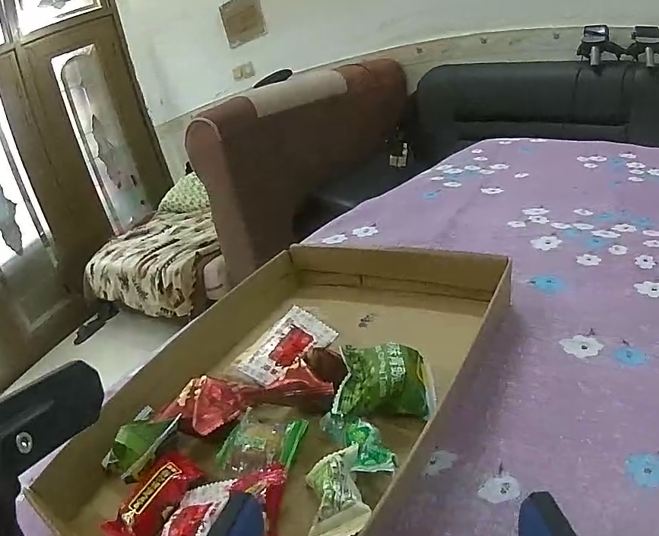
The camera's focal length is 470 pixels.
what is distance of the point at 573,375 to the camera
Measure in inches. 9.5 inches
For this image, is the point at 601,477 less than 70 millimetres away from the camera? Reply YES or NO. NO
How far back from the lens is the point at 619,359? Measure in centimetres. 24.1 centimetres
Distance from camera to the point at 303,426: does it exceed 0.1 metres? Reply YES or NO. YES
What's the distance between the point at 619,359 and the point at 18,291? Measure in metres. 3.178 metres
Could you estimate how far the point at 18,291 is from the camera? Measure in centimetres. 254.4 centimetres
